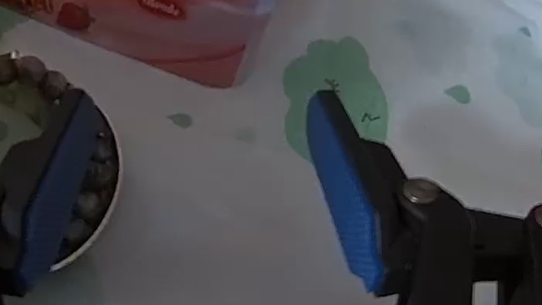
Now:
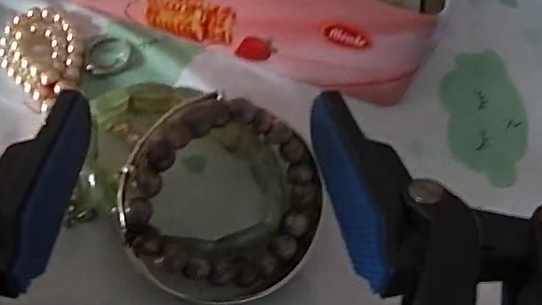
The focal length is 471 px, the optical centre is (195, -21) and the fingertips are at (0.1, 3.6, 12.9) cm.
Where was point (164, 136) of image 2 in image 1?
out of view
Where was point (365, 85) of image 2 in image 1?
[190, 62]
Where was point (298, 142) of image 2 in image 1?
[97, 115]
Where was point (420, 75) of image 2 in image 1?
[252, 55]
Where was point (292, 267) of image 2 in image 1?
[72, 250]
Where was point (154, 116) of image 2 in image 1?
out of view
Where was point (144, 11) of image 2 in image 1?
out of view
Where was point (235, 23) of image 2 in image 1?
out of view
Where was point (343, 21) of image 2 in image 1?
out of view
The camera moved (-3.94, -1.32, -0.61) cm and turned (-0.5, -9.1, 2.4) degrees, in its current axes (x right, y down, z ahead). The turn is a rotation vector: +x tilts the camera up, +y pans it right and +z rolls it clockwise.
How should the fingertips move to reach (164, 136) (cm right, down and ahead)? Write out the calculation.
Same point in image 1: out of view, so can't triangulate
Depth ≈ 12.7 cm
Right of the camera ≈ -0.9 cm
Down from the camera ≈ 4.4 cm
Offset = (right, down, depth) − fingertips = (-0.9, 4.4, 12.7) − (0.1, 3.6, 12.9) = (-1.0, 0.8, -0.2) cm
Between the fingers? yes
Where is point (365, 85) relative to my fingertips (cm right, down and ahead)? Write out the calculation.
Same point in image 1: (190, 62)
Lens distortion: too large to triangulate
Depth ≈ 16.6 cm
Right of the camera ≈ 6.4 cm
Down from the camera ≈ 4.0 cm
Offset = (right, down, depth) − fingertips = (6.4, 4.0, 16.6) − (0.1, 3.6, 12.9) = (6.3, 0.4, 3.7) cm
Between the fingers? no
